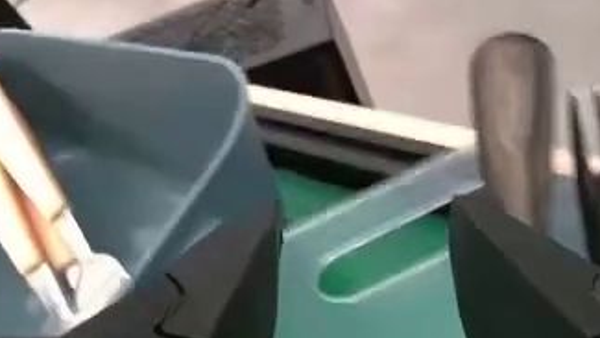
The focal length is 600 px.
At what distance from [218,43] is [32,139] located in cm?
65.4

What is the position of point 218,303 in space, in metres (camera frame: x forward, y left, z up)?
(0.065, 0.009, -0.014)

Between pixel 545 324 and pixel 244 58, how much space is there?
0.796 m

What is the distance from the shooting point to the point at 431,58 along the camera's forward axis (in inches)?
61.33

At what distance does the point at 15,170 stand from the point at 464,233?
20.9cm

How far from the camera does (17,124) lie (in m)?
0.259

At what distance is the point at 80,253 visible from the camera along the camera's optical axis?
225 mm

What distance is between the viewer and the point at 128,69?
237mm

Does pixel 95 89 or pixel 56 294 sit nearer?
pixel 56 294

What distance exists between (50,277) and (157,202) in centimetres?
5.5

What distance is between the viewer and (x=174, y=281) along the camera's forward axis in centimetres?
7.1

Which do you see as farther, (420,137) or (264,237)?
(420,137)

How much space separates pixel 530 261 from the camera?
7.9 centimetres

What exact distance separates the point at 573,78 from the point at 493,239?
1.398m

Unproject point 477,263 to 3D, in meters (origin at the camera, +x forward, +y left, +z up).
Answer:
(0.091, -0.027, -0.014)

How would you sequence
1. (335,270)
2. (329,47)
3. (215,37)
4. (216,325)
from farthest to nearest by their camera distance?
(215,37), (329,47), (335,270), (216,325)

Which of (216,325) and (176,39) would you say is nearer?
(216,325)

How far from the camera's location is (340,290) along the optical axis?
0.218 meters

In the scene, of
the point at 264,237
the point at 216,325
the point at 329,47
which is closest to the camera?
the point at 216,325

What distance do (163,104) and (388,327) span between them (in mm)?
121

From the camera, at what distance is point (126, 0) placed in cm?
244.5

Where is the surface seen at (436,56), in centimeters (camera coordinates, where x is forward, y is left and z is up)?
(155.4, -36.1, 29.8)

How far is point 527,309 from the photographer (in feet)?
0.250
